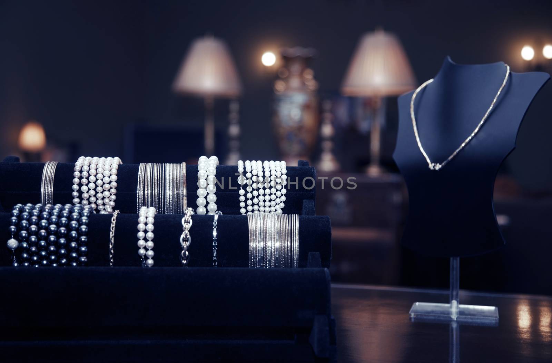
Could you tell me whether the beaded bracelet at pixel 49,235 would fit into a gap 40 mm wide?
No
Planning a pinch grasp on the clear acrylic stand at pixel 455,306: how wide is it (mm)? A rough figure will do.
Around 102 mm
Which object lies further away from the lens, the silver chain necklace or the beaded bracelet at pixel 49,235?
The silver chain necklace
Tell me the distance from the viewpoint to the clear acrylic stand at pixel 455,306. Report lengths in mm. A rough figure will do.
Around 969 mm
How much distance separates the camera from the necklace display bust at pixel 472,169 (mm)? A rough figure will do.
Around 992 mm
